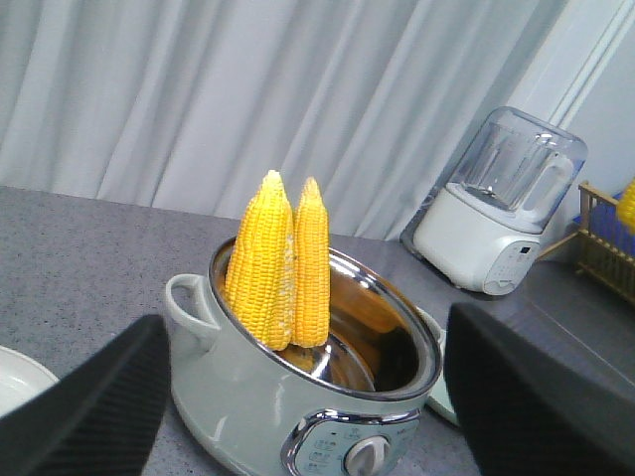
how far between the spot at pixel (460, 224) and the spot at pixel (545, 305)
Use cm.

Around 35.9 cm.

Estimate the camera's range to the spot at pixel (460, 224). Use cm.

99.0 cm.

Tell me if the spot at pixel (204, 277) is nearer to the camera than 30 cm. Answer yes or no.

No

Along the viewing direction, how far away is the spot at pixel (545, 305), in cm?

Close to 117.5 cm.

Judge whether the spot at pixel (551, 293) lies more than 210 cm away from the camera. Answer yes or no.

No

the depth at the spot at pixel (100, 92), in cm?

66.2 cm or so.

